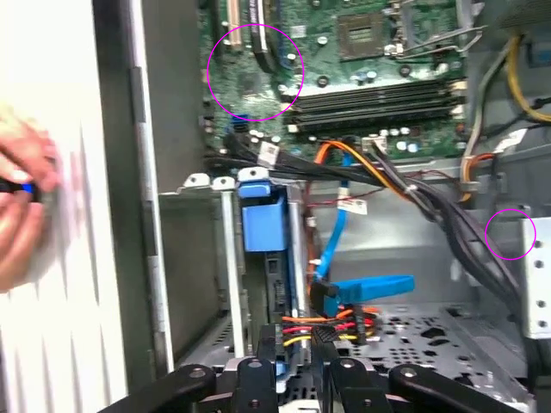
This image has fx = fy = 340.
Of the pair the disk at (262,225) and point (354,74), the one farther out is point (354,74).
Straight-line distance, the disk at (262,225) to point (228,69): 211 mm.
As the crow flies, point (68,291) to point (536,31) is 537 mm.
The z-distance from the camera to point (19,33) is 401 mm.
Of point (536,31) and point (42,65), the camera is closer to point (536,31).
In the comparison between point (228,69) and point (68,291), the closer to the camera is point (228,69).
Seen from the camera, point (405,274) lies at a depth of 335 mm.
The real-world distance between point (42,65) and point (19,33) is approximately 50 mm.
